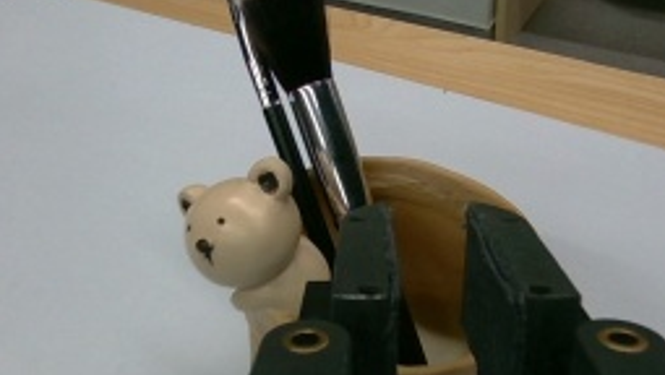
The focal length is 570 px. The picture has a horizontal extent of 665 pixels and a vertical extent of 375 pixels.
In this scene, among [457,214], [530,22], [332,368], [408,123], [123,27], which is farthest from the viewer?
[530,22]

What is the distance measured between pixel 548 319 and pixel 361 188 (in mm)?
84

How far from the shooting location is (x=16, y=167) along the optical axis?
320 mm

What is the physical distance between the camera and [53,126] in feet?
1.14

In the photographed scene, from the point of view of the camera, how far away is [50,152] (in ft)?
1.07

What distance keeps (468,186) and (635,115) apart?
212mm

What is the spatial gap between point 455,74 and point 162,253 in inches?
8.47

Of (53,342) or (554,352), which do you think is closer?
(554,352)

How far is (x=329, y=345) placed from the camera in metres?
0.07

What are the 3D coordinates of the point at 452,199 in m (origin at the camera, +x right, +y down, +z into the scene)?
(0.035, 0.003, 0.164)

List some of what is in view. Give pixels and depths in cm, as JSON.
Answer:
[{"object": "tan wooden cup", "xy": [421, 295], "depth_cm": 19.8}]

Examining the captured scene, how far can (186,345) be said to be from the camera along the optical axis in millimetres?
221

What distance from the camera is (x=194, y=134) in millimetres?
323

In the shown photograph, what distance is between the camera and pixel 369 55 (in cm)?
39.3

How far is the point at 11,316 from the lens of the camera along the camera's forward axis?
243mm

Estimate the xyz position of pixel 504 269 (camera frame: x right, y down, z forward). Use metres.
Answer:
(0.025, 0.012, 0.080)

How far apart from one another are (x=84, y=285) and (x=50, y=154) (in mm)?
107

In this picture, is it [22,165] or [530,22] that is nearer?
[22,165]
